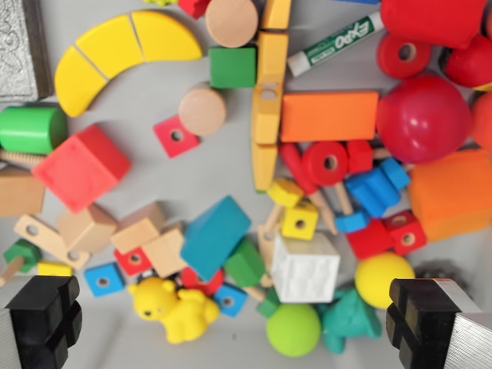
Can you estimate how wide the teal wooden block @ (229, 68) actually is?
approximately 41 mm

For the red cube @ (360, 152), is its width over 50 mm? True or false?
false

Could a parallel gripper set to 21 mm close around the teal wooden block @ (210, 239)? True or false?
false

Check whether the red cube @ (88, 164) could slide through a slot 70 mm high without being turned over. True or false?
true

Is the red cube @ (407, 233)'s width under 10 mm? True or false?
false

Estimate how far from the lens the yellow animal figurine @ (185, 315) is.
approximately 425 mm

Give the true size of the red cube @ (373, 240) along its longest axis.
approximately 40 mm

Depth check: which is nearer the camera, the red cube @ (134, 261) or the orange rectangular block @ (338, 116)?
the orange rectangular block

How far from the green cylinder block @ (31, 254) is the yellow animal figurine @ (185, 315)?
approximately 175 mm

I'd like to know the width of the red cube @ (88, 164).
approximately 71 mm

